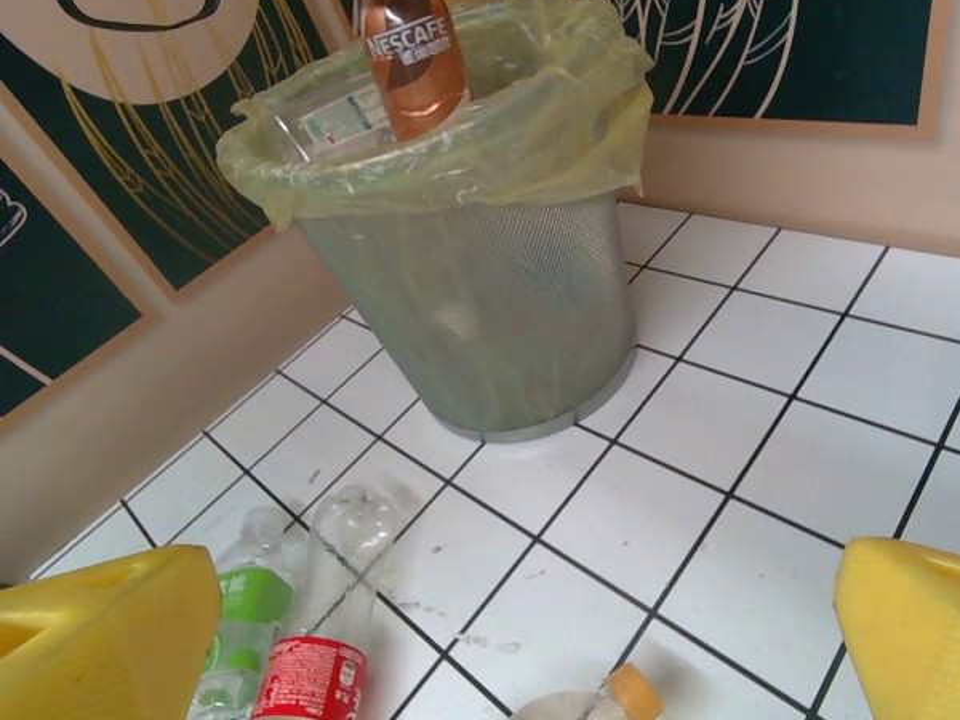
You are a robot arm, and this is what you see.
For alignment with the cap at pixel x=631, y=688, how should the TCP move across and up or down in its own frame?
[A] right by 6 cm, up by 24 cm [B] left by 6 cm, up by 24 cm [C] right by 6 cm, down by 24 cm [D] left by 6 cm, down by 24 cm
[C]
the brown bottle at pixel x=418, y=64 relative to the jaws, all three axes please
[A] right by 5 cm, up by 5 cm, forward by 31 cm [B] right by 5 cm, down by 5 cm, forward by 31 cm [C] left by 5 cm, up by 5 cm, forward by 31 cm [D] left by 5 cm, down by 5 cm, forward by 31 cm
[C]
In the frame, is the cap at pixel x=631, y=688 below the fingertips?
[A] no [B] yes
[B]
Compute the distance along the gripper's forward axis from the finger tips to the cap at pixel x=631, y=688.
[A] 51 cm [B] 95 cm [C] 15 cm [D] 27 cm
[C]
